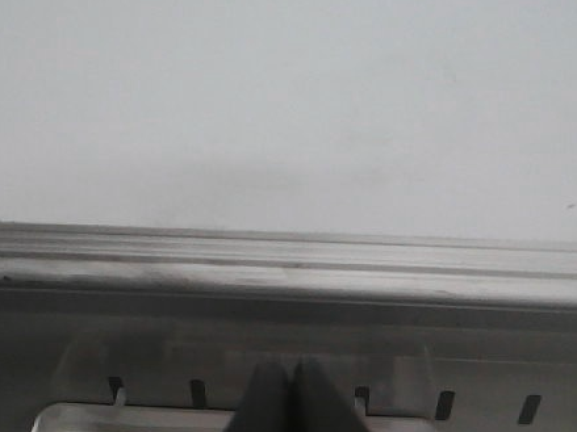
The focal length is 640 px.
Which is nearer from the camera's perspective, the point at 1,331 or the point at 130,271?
the point at 130,271

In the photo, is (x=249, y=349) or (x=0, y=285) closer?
(x=0, y=285)

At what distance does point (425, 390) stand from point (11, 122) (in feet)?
0.690

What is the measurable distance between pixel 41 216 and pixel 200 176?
0.052 metres

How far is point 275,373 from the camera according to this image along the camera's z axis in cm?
10.5

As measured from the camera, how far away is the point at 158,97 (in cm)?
20.9

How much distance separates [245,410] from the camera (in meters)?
0.093

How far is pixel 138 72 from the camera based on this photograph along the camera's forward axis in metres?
0.210

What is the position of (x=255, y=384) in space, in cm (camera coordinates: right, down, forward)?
(-0.5, 2.7, 10.2)

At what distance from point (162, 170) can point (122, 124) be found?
0.78 inches

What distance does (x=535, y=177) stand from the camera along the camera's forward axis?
20.1 cm

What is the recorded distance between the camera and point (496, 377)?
0.289 m

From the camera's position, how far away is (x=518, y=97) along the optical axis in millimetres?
204

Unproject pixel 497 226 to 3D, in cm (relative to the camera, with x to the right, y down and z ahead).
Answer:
(6.5, 0.3, 20.1)

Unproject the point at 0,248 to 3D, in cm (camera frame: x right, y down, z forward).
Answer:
(-9.1, 1.0, 20.5)

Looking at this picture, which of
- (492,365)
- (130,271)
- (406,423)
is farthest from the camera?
(406,423)

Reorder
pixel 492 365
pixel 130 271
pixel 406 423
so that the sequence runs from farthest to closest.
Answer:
pixel 406 423 → pixel 492 365 → pixel 130 271

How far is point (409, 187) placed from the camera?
0.203 meters

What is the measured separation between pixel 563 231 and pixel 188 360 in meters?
0.175

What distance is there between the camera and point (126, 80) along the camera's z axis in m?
0.210

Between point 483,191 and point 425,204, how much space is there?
1.8 cm

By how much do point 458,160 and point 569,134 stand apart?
0.035 m

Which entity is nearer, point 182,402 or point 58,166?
point 58,166
